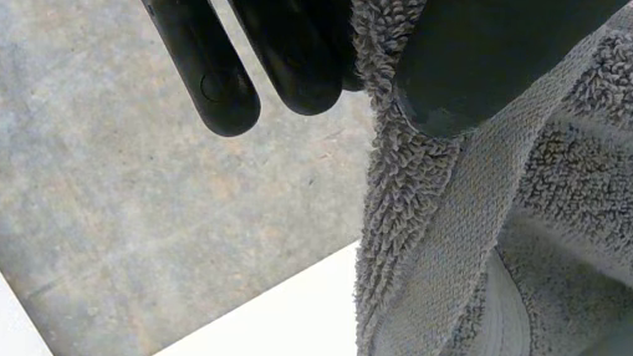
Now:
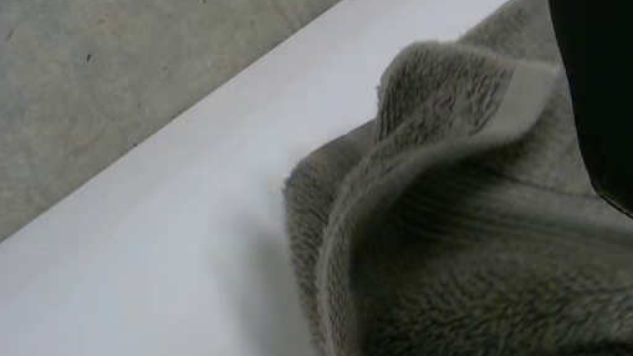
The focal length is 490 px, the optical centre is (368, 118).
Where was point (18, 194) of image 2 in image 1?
[245, 278]
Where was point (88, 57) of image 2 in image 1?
[311, 182]
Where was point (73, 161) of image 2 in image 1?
[286, 259]
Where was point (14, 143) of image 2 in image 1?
[251, 240]
